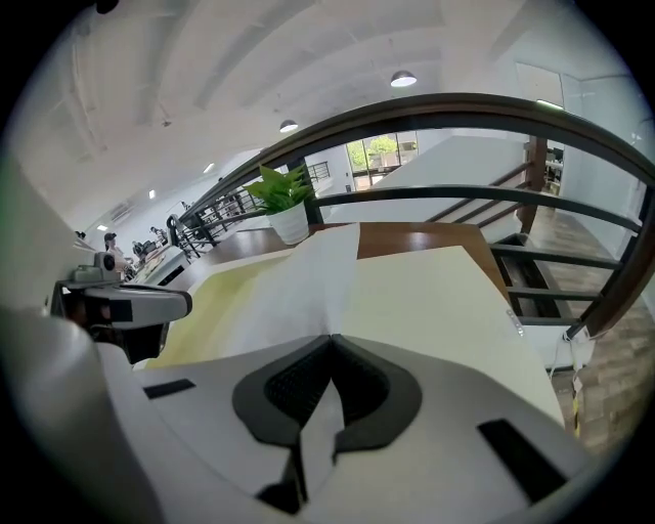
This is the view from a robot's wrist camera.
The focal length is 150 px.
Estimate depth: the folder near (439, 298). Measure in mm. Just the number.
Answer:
172
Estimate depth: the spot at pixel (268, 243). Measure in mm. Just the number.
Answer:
479
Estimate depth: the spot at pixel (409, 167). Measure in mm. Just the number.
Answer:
1439
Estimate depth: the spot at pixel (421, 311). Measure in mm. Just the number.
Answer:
167
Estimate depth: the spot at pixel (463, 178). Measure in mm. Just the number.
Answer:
1210
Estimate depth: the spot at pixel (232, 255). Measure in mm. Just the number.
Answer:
494
